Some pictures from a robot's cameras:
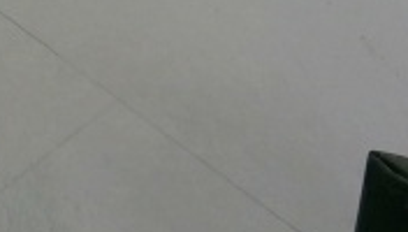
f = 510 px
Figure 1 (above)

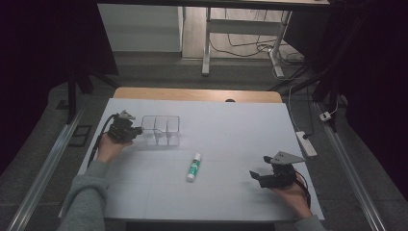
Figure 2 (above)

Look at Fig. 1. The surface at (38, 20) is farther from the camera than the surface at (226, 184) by 3.7 cm.
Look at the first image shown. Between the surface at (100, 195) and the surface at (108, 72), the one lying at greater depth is the surface at (108, 72).
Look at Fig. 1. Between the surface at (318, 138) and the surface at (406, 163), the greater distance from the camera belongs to the surface at (318, 138).
